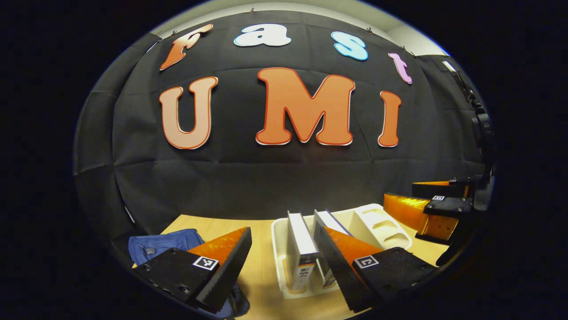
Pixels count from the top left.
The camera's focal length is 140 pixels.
<question>Estimate, in the real 3D scene, the distance from pixel (370, 197) to the white-spined book located at (301, 249). (Unit: centimetres) No need to be exact.</question>
<answer>~64 cm.</answer>
<question>Pixel (213, 75) to pixel (372, 240), how far, in centimetres? No need to be exact.</question>
<answer>~81 cm.</answer>
<question>how far away is pixel (367, 71) from pixel (343, 86)
(Unit: centimetres) No need to be exact.</question>
<answer>~20 cm.</answer>
<question>Judge whether the white-spined book located at (301, 249) lies more than 8 cm away from the camera. (yes/no)</question>
<answer>Yes.</answer>
<question>In this image, which is closer: pixel (343, 86) or pixel (213, 75)?</question>
<answer>Pixel (213, 75).</answer>
<question>Which sits closer to the camera, pixel (370, 197) or pixel (301, 93), in this frame?</question>
<answer>Pixel (301, 93).</answer>
<question>Guess how far pixel (367, 71) is from the lens. (Unit: centimetres) No need to be exact.</question>
<answer>~44 cm.</answer>
<question>Please determine how far apart pixel (301, 93) and pixel (199, 155) are. (Unit: centimetres) No need to be exact.</question>
<answer>~47 cm.</answer>
